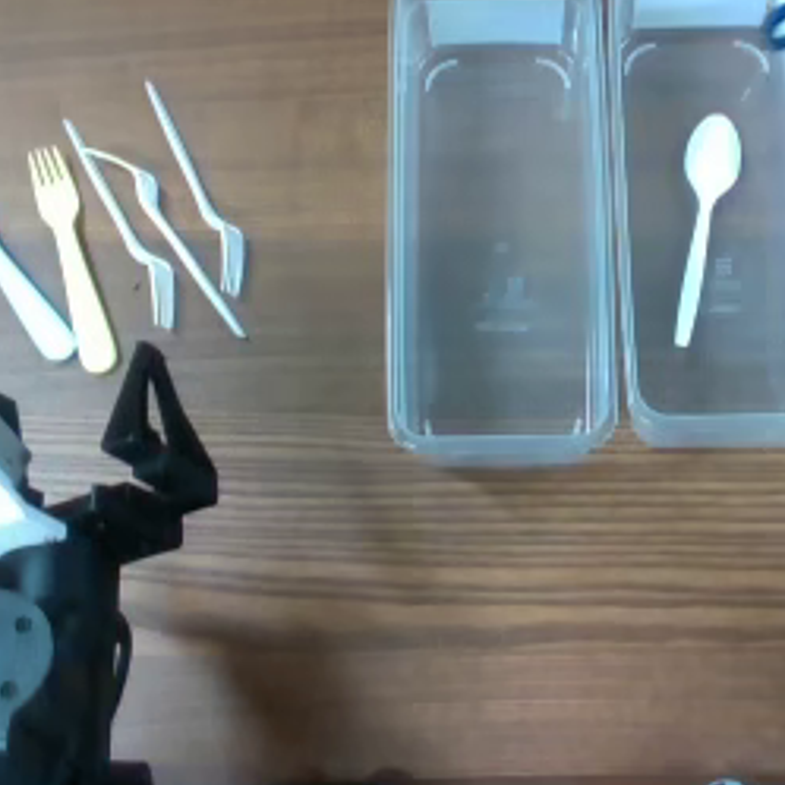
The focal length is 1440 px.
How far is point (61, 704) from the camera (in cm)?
60.5
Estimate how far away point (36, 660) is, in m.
0.580
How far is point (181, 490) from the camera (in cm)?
70.8
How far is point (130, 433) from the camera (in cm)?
67.6
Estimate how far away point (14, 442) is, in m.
0.771
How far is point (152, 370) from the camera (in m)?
0.730
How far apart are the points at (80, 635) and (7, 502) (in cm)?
7.7
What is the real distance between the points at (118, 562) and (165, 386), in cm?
9.2
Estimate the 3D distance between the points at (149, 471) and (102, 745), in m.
0.127
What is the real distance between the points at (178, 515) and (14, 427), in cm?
12.0
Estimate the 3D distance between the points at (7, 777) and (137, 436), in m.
0.160
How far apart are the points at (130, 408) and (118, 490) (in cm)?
4.1
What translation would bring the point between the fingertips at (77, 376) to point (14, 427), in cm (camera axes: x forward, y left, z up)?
1.5, 3.8, -2.8
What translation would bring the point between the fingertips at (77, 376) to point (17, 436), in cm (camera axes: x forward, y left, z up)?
1.5, 3.7, -3.3
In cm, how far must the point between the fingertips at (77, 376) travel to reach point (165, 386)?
5.8
